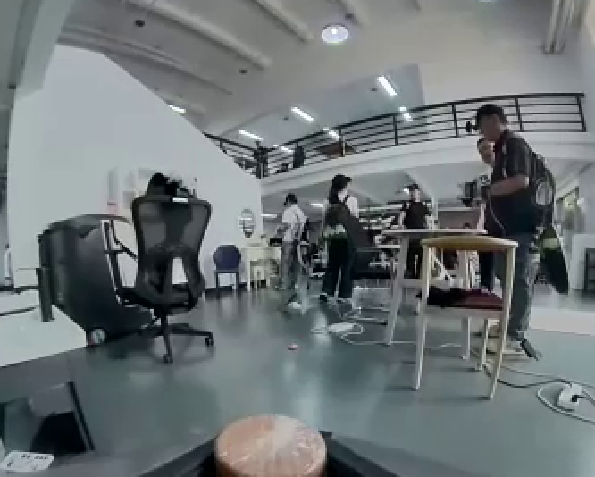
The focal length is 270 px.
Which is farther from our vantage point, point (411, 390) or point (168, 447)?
point (411, 390)

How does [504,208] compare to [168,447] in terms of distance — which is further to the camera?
[504,208]

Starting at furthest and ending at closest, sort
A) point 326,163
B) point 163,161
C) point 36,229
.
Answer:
point 326,163 → point 163,161 → point 36,229

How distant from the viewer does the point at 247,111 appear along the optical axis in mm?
8157

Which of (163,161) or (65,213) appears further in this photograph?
(163,161)

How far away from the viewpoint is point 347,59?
21.102 ft

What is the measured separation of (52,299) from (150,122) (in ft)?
9.35

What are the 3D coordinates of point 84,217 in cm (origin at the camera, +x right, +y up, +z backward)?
(-168.7, 24.7, -183.5)

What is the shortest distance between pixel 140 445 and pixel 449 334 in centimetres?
208.1

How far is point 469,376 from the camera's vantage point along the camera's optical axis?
3.821ft

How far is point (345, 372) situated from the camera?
1.31 metres

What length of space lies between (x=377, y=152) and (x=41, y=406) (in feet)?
21.43

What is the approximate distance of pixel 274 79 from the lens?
7562 millimetres

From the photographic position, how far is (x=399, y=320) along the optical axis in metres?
2.30

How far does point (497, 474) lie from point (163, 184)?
1.96 metres

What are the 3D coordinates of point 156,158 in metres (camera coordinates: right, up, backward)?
(-1.966, 1.211, -3.588)

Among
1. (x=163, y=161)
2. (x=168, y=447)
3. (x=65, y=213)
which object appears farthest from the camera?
(x=163, y=161)

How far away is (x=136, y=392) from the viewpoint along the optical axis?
106.2 centimetres

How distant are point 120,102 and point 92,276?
267.2 centimetres

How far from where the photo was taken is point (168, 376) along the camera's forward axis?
4.175ft

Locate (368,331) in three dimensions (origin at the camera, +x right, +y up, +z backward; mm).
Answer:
(581, -723, -2033)

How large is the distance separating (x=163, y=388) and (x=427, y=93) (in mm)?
6866

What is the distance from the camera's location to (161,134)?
3695 millimetres
